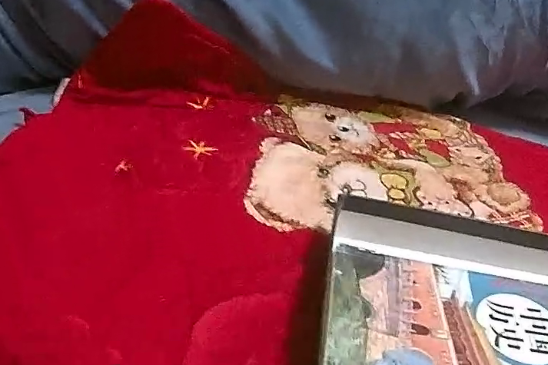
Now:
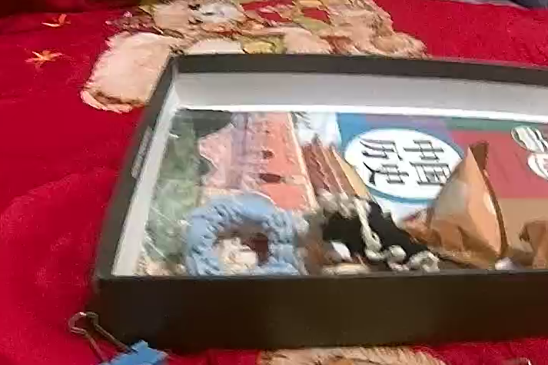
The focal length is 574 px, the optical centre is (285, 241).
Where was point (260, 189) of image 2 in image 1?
[413, 339]
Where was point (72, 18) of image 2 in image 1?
[215, 103]
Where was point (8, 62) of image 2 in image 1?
[164, 145]
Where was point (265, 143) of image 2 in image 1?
[414, 293]
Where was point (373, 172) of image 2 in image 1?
[498, 335]
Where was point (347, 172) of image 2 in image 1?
[478, 333]
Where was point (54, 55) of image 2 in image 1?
[210, 149]
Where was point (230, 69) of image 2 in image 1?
[386, 215]
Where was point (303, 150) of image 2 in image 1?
[444, 306]
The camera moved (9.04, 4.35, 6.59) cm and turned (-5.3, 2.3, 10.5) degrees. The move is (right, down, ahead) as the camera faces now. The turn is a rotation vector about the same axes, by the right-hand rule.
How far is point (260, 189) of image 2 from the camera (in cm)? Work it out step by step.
Match in image 1: (413, 339)
Lens distortion: small
Corrected for the turn = (413, 339) rotated by (5.3, -2.3, -10.5) degrees = (399, 262)
Disparity in x = 399 - 260 = 139 px
Pixels from centre = 399 - 285 = 114 px
Depth = (focal length * move right - pixels from centre * move ahead) / disparity = (574 * 9.04 - 114 * 6.59) / 139 = (5188.96 - 751.26) / 139 = 4437.7 / 139 = 31.9 cm
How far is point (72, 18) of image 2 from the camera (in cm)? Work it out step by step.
Match in image 1: (215, 103)
Lens distortion: too large to triangulate
Estimated depth: about 53.6 cm
